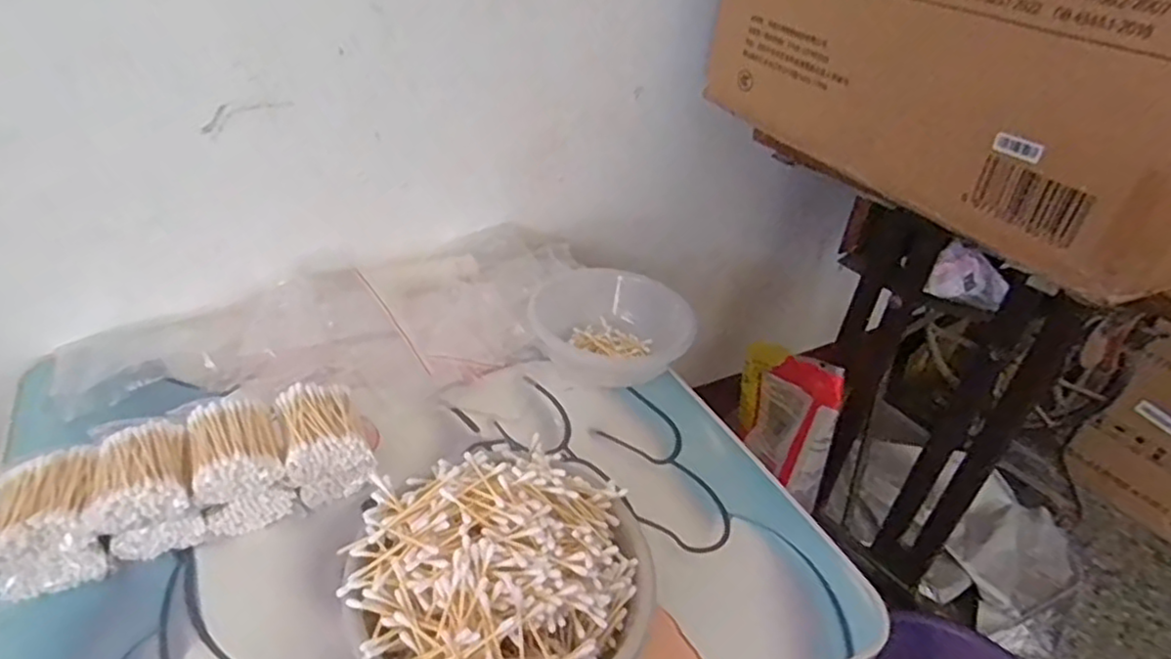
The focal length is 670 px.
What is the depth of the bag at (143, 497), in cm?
48.7
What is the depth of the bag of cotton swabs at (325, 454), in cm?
53.2
